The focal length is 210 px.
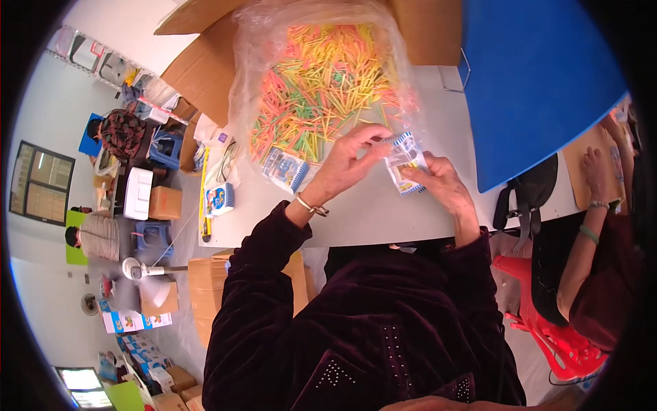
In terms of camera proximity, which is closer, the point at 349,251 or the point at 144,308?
the point at 349,251

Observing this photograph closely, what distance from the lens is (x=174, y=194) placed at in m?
1.560

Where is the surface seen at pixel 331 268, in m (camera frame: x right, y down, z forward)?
(0.009, 0.175, 0.557)

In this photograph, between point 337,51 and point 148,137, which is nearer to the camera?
point 337,51

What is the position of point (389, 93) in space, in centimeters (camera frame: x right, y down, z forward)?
(13.8, -24.9, 40.8)

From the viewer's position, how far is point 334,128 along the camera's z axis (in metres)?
0.435

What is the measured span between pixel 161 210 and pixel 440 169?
1.995 meters

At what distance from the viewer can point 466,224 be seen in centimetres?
27.3

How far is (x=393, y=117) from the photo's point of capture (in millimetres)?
400

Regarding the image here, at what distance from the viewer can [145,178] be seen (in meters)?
1.301

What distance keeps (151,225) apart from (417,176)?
2173mm

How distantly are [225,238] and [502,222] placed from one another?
63.2cm

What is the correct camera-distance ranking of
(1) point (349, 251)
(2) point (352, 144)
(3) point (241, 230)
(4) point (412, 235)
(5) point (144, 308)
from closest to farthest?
(2) point (352, 144) → (4) point (412, 235) → (3) point (241, 230) → (1) point (349, 251) → (5) point (144, 308)

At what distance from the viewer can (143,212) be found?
1.292m

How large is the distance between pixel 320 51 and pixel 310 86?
0.388 ft

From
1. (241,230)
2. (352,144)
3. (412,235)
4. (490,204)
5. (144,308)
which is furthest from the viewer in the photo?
(144,308)

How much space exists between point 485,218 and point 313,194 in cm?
31.6

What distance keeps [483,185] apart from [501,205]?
56 mm

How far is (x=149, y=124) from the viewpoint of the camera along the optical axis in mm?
1353

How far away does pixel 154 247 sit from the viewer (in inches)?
54.14

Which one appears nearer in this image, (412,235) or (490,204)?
(490,204)

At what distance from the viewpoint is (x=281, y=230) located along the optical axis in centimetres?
31.9

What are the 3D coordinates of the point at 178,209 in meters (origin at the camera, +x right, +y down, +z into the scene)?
(-1.402, 0.043, 1.605)
